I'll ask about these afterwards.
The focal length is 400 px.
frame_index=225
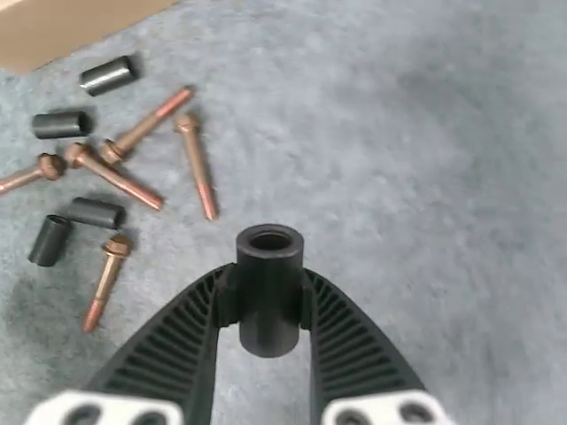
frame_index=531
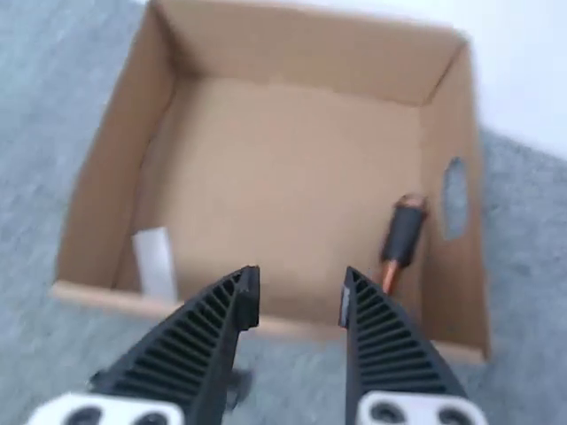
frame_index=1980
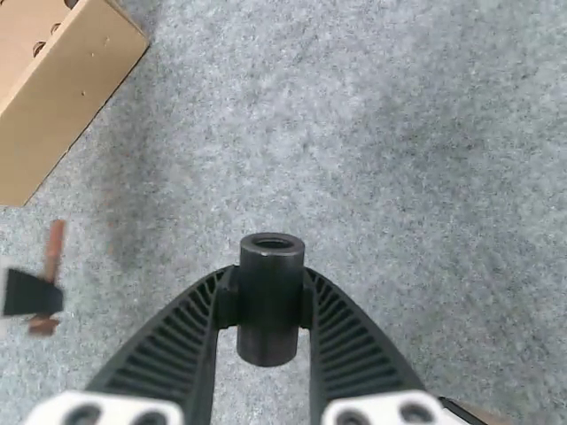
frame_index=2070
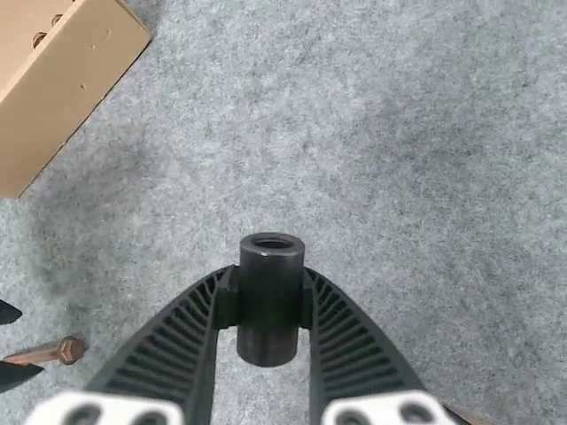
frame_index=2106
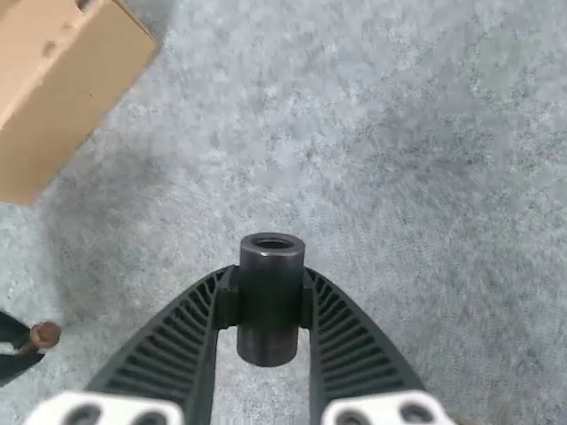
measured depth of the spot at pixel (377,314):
10 inches
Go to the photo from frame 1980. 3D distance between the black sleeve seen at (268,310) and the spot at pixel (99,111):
12 inches
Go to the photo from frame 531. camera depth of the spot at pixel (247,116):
11 inches
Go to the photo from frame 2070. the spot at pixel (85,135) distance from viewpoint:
13 inches
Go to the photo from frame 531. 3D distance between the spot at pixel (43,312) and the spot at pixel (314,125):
8 inches
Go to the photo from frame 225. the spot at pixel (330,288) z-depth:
5 inches
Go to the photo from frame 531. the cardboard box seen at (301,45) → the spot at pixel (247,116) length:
2 inches
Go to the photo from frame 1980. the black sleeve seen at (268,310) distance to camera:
5 inches
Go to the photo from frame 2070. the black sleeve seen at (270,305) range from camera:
5 inches
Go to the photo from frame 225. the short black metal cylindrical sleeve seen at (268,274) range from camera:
5 inches
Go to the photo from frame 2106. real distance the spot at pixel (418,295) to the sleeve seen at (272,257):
7 inches
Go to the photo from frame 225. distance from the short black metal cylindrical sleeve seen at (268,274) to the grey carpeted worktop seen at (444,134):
8 inches
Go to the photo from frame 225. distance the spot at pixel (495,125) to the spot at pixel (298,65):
5 inches
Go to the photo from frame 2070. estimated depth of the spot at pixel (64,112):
13 inches
